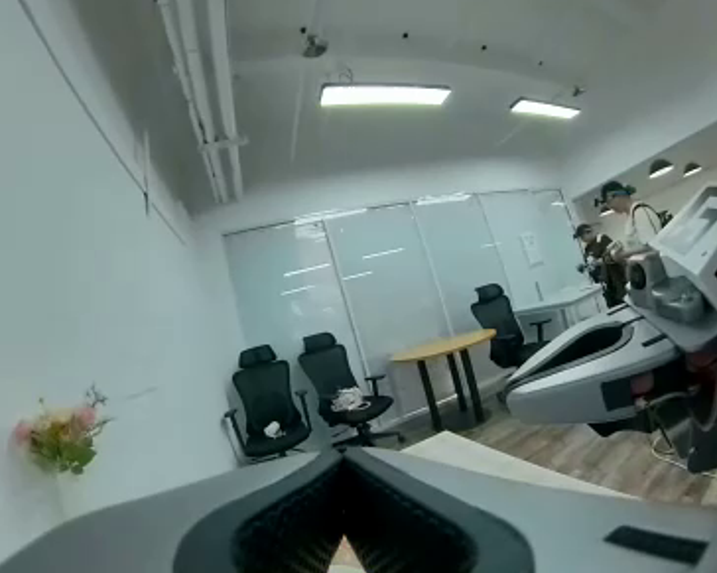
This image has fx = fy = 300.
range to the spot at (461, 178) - 12.2 ft
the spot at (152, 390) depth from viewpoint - 3.2 ft
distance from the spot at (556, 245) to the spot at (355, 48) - 12.2 ft
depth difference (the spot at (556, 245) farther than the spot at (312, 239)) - 3.4 ft
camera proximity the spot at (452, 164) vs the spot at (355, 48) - the spot at (355, 48)
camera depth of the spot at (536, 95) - 10.8 ft
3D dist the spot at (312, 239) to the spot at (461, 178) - 7.1 ft
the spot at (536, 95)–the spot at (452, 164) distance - 5.1 ft
